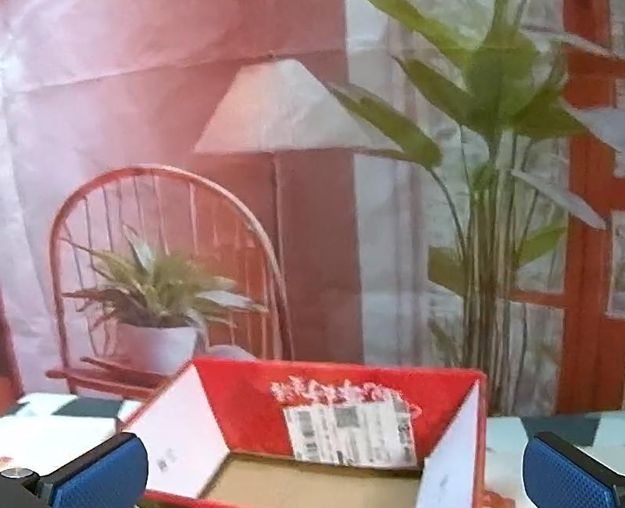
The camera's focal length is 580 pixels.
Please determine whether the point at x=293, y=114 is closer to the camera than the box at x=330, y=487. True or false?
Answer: false
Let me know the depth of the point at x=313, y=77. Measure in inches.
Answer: It's roughly 28.8 in from the lens.
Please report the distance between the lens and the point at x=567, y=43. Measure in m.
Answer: Roughly 0.641 m.
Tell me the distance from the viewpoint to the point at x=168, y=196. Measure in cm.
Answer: Close to 82.2 cm.
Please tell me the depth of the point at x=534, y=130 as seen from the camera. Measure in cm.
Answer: It's 68.2 cm away.
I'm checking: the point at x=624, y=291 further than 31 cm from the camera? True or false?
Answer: true
